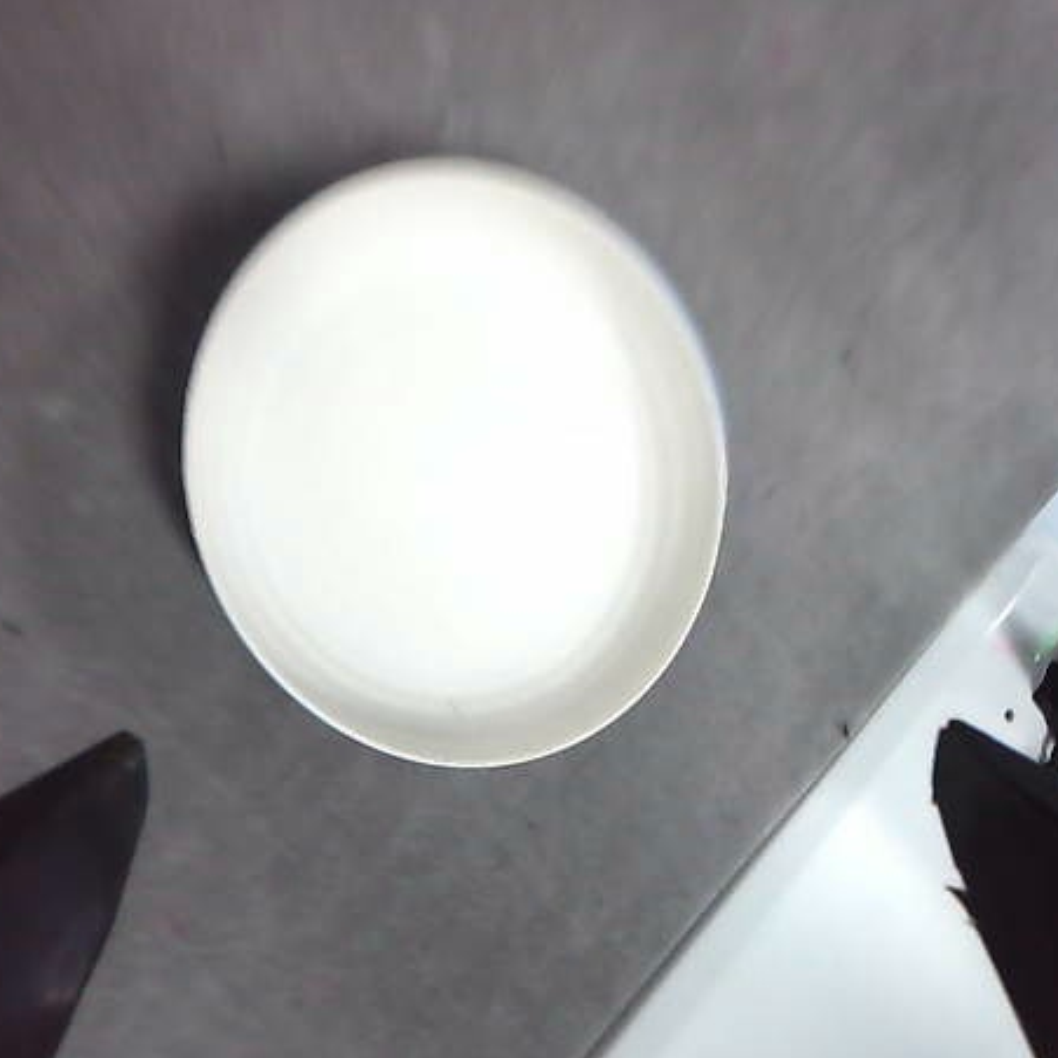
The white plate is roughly 0.202 meters across.
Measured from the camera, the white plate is 0.388 meters away.
